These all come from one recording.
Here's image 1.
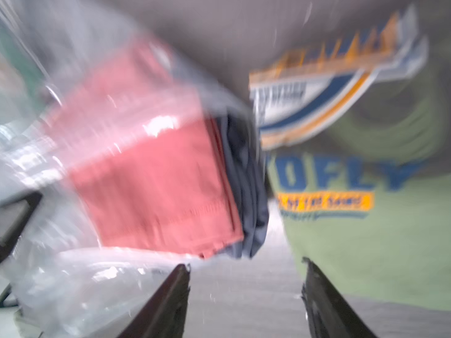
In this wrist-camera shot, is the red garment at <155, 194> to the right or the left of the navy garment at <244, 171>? left
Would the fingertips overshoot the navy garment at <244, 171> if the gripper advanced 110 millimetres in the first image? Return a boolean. true
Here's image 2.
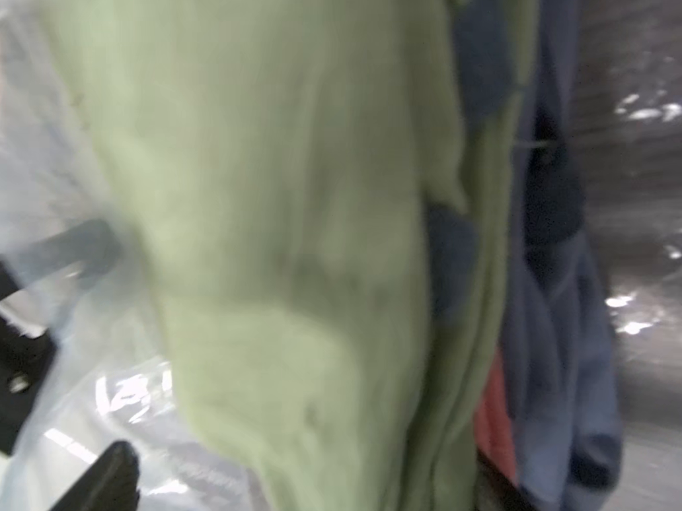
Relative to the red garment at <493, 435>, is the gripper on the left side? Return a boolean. true
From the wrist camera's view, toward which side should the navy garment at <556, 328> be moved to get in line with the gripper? left
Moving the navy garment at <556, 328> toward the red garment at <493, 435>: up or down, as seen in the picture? down
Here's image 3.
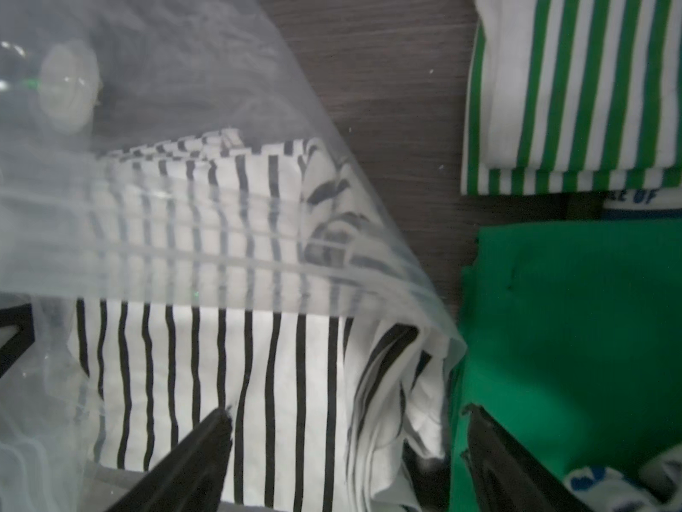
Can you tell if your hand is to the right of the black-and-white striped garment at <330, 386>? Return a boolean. true
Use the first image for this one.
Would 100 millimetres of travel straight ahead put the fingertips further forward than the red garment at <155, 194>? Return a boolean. true
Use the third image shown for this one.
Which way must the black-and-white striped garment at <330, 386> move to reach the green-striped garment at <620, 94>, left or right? right
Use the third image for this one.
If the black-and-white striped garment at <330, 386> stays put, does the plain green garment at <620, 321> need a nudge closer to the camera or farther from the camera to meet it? farther
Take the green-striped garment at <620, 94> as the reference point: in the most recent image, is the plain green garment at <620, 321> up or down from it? down
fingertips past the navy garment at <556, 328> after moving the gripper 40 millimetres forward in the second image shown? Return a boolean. true
